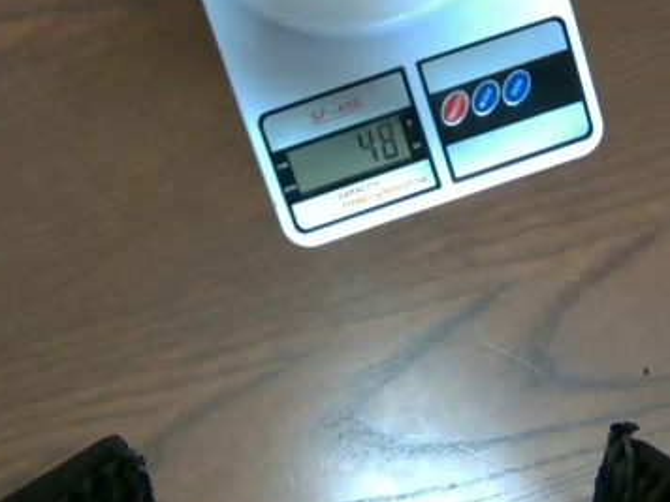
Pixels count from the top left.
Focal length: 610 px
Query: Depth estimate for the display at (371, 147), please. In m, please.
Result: Approximately 0.270 m.
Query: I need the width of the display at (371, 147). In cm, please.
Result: Approximately 2.0 cm.
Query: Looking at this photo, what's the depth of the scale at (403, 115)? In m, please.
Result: Approximately 0.268 m.
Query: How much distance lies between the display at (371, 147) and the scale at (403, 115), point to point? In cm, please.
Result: Approximately 2.0 cm.
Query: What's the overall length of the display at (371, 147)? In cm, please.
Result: Approximately 5.1 cm.
